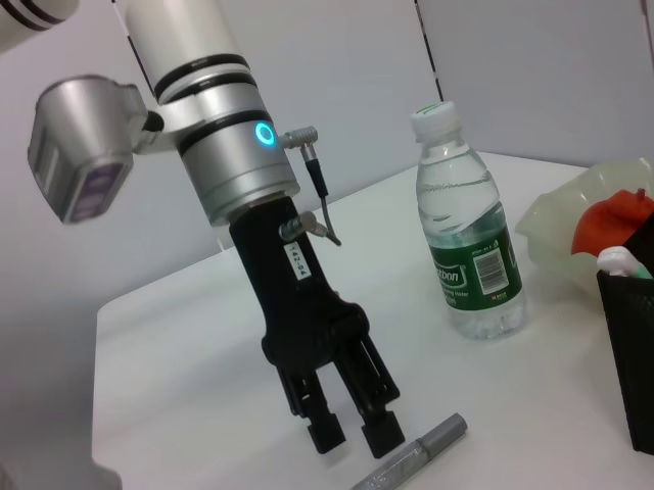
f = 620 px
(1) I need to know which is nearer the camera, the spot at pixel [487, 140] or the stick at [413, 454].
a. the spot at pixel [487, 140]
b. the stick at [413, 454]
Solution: b
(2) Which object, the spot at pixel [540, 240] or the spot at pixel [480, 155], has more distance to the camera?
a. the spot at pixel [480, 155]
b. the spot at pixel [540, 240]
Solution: a
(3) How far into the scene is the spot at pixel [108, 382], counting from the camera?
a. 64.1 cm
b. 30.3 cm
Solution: a
